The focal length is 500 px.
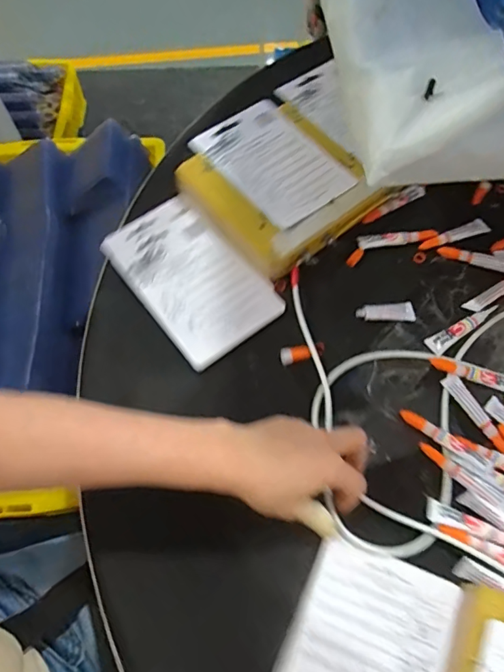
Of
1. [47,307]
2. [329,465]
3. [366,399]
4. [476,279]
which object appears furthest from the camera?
[47,307]

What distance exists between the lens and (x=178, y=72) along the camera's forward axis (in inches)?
74.50

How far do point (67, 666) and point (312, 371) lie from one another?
32.9cm

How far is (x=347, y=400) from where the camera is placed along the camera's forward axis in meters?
0.476

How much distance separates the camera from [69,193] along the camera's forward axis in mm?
769

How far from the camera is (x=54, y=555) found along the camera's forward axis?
1.656 ft

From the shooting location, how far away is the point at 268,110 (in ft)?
1.973

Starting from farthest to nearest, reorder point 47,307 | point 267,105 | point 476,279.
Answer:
point 47,307 > point 267,105 > point 476,279

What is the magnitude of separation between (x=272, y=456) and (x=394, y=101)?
294 mm

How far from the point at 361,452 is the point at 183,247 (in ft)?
0.953

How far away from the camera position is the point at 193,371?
19.22 inches

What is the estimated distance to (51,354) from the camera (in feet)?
2.249

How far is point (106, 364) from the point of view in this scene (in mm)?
514

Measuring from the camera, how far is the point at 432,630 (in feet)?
1.257

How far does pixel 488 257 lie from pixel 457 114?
0.229m

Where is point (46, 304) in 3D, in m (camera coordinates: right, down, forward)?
(-0.294, -0.045, 0.716)

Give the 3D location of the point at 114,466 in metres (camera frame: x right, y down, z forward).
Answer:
(-0.090, 0.085, 0.327)

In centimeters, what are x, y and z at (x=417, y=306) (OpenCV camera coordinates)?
(17.5, -3.1, 52.7)

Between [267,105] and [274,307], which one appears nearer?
[274,307]

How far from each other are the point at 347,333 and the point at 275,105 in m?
0.303

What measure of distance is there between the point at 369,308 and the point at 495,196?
234 mm

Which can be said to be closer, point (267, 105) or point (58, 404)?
point (58, 404)
